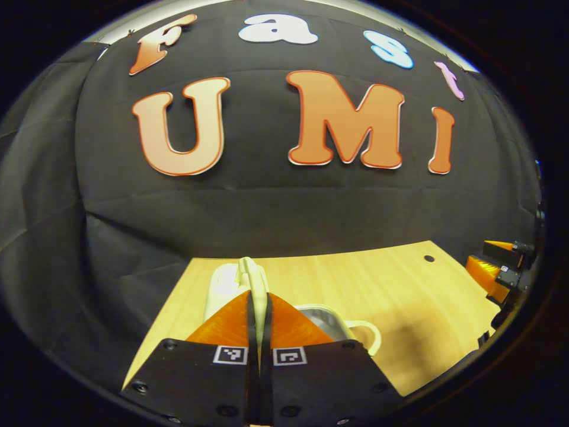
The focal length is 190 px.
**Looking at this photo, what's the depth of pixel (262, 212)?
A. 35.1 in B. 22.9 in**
B.

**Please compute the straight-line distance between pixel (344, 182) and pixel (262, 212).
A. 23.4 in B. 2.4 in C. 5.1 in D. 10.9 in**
D.

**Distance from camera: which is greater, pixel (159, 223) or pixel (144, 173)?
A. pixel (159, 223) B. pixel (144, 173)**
A.

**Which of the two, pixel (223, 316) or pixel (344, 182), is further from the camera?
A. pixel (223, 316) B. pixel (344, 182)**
B.

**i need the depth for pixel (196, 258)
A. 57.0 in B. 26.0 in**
B.

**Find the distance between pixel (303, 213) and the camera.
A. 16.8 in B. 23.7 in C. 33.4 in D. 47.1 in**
B.

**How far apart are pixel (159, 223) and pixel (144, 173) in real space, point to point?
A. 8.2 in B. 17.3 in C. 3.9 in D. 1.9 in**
A.

